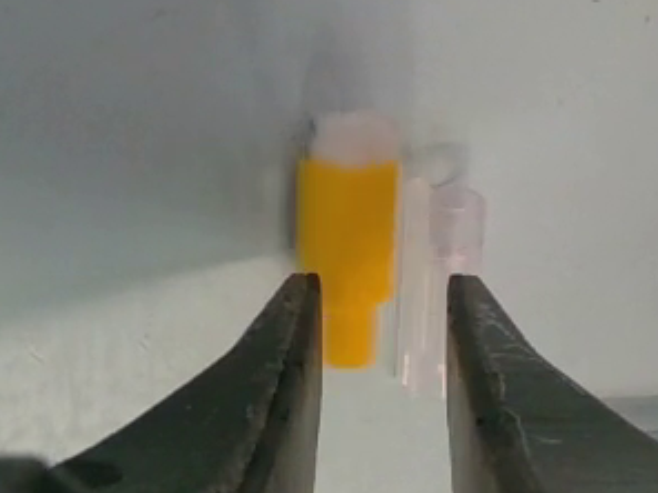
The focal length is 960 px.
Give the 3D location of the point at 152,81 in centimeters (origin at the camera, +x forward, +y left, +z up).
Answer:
(13.7, 2.5, 2.4)

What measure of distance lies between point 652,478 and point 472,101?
0.340 ft

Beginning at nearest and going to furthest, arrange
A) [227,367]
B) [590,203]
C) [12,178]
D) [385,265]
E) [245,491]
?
[245,491]
[227,367]
[12,178]
[385,265]
[590,203]

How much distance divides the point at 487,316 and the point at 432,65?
0.056 meters

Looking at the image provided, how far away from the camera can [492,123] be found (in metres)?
0.172

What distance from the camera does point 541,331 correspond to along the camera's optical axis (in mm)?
200

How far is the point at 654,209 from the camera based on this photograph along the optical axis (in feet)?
0.674

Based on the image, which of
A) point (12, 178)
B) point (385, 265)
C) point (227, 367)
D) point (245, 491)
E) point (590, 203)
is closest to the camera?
point (245, 491)

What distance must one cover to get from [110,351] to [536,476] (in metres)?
0.090

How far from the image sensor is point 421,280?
176 mm

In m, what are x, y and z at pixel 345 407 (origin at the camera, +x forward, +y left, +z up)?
(0.179, -0.003, -0.029)

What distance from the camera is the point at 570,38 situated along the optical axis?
6.86 inches

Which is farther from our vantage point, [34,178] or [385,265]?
[385,265]

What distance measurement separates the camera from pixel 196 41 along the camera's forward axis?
5.42 inches

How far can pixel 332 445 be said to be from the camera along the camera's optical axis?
0.593 feet

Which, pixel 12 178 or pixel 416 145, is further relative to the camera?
pixel 416 145

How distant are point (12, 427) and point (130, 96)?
5.2 cm

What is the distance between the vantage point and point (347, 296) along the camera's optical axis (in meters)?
0.158

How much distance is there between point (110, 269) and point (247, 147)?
2.7 centimetres

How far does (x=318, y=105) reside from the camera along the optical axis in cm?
15.2

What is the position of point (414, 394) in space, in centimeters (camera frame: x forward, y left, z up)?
(18.7, -1.7, -2.8)

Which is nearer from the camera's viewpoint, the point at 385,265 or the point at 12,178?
the point at 12,178

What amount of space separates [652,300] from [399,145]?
88mm
